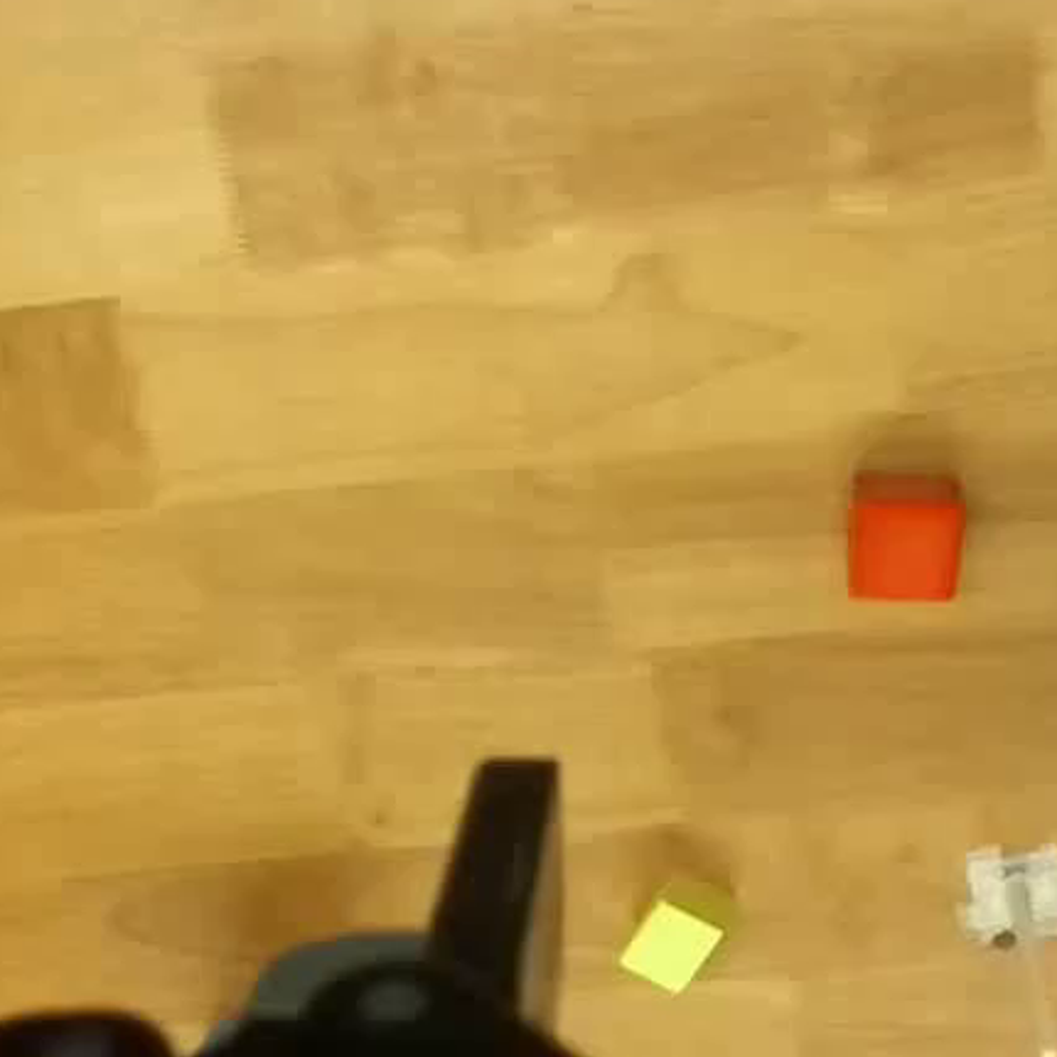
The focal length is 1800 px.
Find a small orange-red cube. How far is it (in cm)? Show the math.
Pixel: (903, 542)
Opposite edges: (903, 597), (908, 477)
Apparent size = sqrt((908 - 903)**2 + (597 - 477)**2) = 120 px
True size ~ 4.2 cm
Distance from the camera = focal length * true size / apparent size = 1800 * 4.2 / 120 = 63.0 cm
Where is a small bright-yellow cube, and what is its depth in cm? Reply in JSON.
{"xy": [674, 942], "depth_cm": 69.9}
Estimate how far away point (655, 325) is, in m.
0.622
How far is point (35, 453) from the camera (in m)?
0.649
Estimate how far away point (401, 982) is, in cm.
11.6
